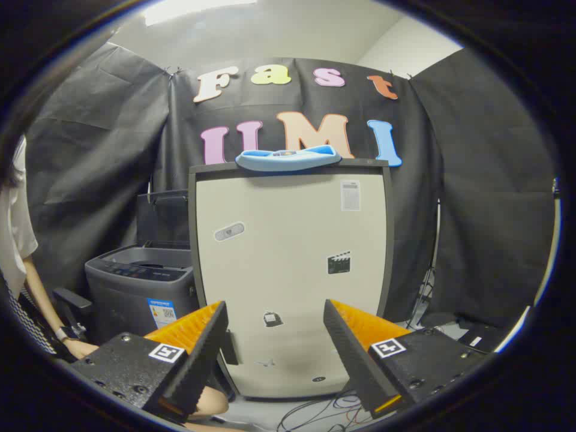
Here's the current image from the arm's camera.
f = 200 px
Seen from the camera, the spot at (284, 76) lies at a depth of 0.810 meters.
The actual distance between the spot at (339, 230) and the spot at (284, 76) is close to 1.054 meters.
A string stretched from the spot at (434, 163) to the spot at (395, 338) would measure 1.141 meters.
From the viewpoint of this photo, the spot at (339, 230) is 0.266 meters away.
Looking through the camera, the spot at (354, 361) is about 0.070 meters away.
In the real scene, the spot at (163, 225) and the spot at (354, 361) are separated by 0.736 meters, point to point.
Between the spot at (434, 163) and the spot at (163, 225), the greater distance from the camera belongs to the spot at (434, 163).
